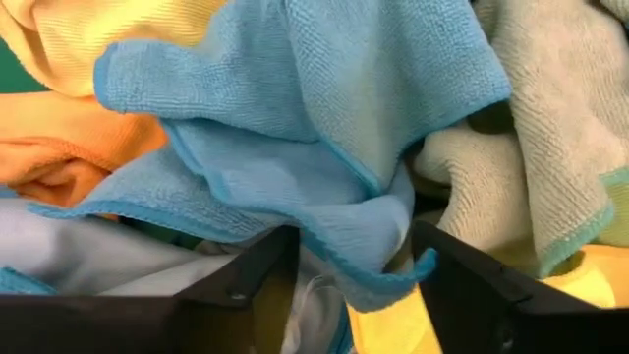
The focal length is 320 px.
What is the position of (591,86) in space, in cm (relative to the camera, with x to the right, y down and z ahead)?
(12.3, -4.2, 14.1)

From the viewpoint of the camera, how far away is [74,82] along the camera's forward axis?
7.43 inches

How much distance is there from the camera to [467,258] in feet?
0.243

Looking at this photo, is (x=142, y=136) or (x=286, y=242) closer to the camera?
(x=286, y=242)

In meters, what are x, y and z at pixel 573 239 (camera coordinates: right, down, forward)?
(0.100, 0.023, 0.123)

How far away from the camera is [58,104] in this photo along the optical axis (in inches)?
7.10

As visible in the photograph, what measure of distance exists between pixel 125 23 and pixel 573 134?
23.0cm

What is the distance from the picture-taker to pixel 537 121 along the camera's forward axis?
0.428 feet

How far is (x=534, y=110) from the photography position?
0.132 metres

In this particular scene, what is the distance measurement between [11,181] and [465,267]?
0.645ft

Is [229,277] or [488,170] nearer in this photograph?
[229,277]

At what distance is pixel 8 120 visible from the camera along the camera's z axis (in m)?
0.171

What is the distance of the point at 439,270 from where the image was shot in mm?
82

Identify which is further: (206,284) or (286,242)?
(286,242)

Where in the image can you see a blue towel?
(324, 147)

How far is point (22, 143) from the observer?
15.3cm

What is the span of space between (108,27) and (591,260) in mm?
286

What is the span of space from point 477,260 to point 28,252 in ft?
0.473
